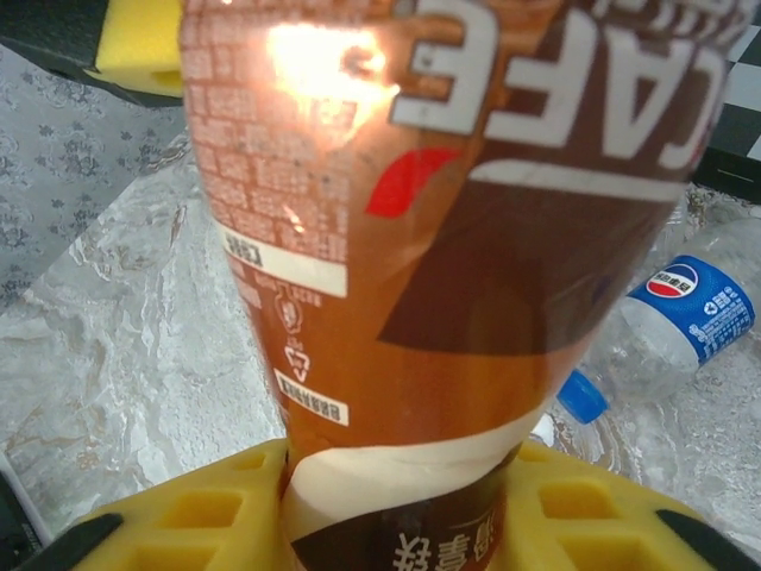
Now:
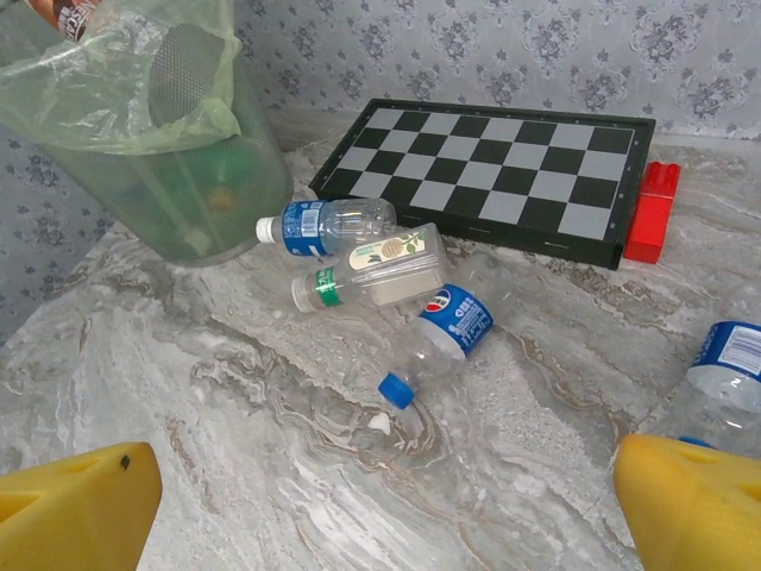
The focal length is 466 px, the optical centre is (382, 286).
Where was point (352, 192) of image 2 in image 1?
hidden
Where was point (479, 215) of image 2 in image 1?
[748, 154]
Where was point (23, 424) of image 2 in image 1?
[108, 316]
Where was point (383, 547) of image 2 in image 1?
out of view
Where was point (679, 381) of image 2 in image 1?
out of view
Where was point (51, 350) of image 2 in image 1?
[141, 236]
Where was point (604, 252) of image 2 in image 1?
out of view
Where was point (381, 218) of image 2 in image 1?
hidden
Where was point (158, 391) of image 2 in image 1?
hidden
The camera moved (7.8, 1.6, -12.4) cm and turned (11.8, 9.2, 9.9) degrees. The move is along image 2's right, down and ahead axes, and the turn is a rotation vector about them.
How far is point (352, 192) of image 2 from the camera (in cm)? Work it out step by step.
In image 1: hidden, so can't triangulate
Depth ≈ 54.8 cm
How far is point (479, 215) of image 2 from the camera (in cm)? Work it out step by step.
In image 1: (748, 154)
Lens distortion: small
Corrected for the turn = (748, 154) rotated by (-11.8, -9.2, -9.9) degrees = (612, 215)
Shift in x = 612 − 479 = 133 px
Pixels from centre = 612 − 382 = 230 px
Depth = (focal length × move right − pixels from centre × move ahead) ÷ shift = (466 × 7.8 − 230 × (-12.4)) ÷ 133 = (3634.8 − (-2852)) ÷ 133 = 6486.8 ÷ 133 = 48.8 cm
